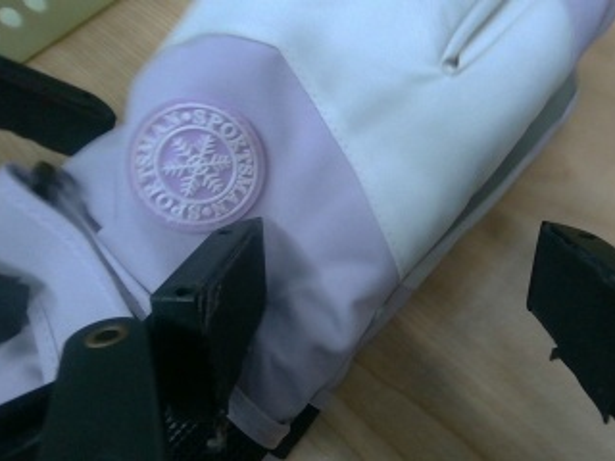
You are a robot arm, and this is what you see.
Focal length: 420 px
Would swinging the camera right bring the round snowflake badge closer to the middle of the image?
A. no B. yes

A.

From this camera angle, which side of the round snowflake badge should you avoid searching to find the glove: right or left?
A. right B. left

B.

